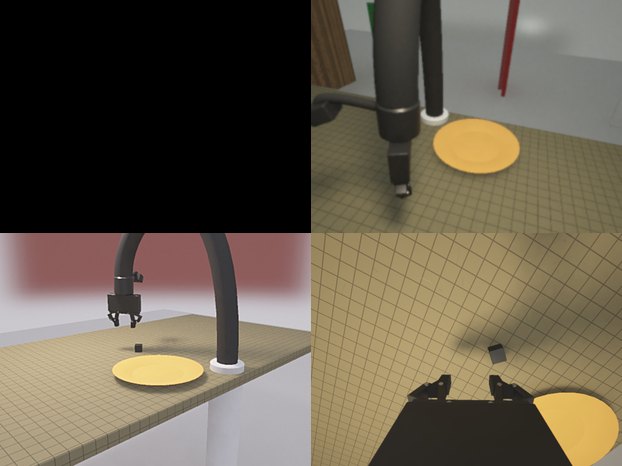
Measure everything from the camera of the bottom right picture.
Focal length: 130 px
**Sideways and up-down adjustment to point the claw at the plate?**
Right: 9 inches, down: 6 inches.

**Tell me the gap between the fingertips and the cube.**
3 inches.

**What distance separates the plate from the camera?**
10 inches.

